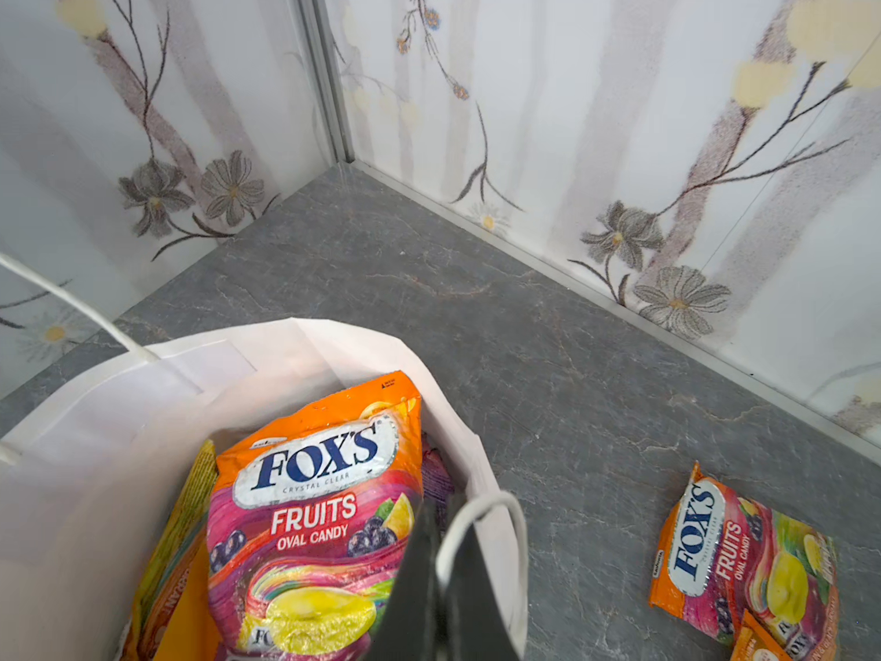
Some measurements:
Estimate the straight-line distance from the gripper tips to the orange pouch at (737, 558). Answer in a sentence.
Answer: Distance from the claw tips to the orange pouch at (737, 558) is estimated at 388 millimeters.
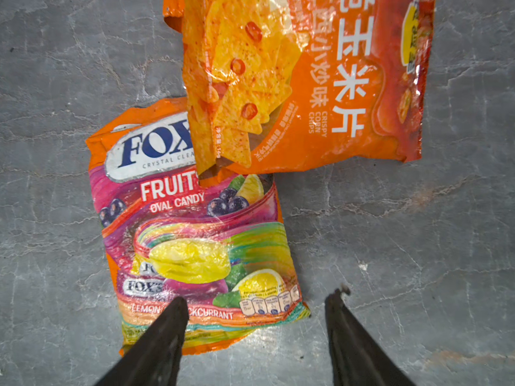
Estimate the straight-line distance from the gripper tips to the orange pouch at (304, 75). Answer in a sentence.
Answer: Distance from the claw tips to the orange pouch at (304, 75) is estimated at 108 millimeters.
